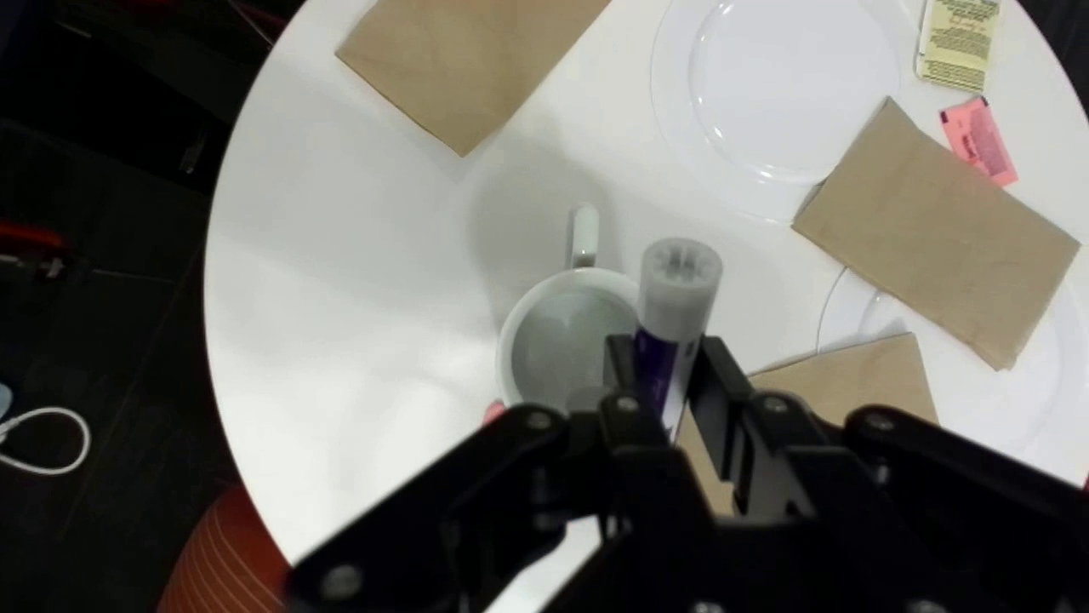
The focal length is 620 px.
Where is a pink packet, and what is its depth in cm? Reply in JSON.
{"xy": [970, 126], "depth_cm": 44.5}
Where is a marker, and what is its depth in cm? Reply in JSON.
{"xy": [682, 262], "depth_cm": 14.5}
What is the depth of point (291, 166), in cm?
39.2
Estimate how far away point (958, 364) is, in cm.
43.7
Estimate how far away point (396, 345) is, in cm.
39.8
